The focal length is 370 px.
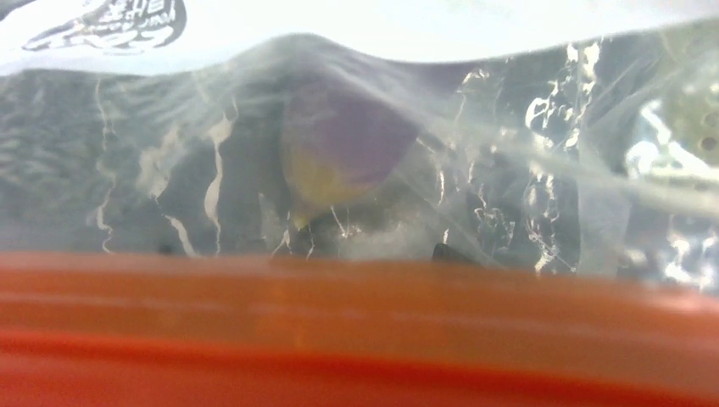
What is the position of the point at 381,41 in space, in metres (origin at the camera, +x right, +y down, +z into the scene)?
(0.015, -0.085, 0.186)

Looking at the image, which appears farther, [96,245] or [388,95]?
[388,95]

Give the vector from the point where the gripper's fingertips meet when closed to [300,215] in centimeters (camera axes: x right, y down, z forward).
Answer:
(-2.4, -1.3, 3.9)

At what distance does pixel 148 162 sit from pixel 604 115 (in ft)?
0.903

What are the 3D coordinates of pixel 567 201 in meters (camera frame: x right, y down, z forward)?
(0.145, -0.004, 0.246)

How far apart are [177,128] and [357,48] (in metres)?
0.094

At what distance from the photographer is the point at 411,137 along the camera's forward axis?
0.201 m

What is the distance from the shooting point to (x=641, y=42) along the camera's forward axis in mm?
242

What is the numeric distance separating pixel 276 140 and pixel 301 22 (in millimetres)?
57

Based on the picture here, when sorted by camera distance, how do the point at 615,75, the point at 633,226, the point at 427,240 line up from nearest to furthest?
the point at 427,240
the point at 615,75
the point at 633,226

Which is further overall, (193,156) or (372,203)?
(372,203)

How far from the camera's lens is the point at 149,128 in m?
0.160

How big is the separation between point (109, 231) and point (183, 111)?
0.063 m

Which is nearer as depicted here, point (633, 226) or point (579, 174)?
point (579, 174)

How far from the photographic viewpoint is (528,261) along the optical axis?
24.4 centimetres

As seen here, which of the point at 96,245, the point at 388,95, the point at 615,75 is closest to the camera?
the point at 96,245

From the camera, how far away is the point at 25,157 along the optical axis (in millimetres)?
147

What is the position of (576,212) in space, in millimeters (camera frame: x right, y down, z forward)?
(154, 4, 250)

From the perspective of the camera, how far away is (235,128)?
17.1 cm

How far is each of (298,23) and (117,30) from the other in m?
0.076

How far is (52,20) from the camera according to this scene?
14.3 cm

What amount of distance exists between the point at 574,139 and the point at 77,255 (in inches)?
11.25

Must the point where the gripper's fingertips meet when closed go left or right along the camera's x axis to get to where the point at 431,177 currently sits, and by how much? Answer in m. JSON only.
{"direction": "right", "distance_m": 0.047}

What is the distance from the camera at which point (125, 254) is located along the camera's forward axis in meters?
0.165

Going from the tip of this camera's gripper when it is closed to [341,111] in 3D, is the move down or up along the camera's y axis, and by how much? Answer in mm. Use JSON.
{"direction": "up", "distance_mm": 66}

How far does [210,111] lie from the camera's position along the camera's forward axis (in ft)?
0.547

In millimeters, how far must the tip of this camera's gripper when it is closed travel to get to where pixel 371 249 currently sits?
58
